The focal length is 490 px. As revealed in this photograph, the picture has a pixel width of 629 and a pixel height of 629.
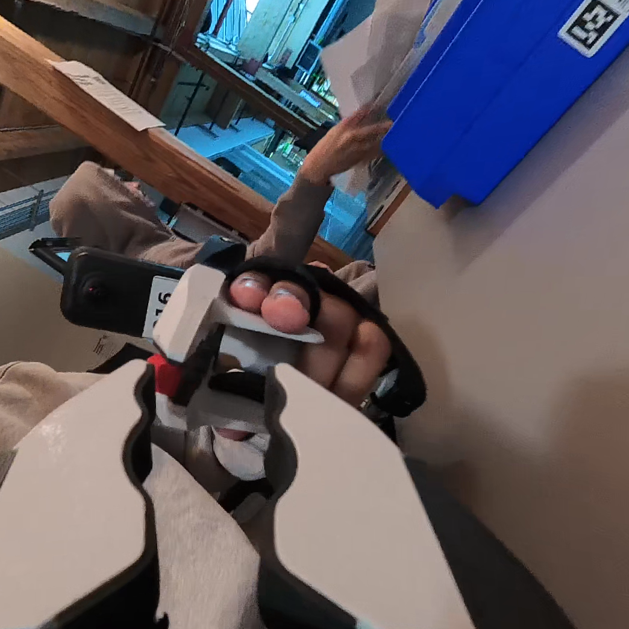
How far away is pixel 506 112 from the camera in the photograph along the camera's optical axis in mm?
446

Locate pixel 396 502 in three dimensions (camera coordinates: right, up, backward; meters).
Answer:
(0.014, -0.034, -0.085)

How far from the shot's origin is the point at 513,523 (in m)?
0.199

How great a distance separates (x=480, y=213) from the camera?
0.469m

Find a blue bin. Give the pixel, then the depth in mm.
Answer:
(573, 23), 419 mm

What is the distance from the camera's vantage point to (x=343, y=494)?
85 mm

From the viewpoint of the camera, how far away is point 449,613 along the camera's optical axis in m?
0.066

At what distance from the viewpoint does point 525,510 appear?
200 mm

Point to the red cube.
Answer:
[166, 376]

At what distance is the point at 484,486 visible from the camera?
227 mm

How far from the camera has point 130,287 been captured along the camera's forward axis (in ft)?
0.893

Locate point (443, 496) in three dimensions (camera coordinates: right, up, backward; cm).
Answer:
(2.2, -3.3, -8.9)
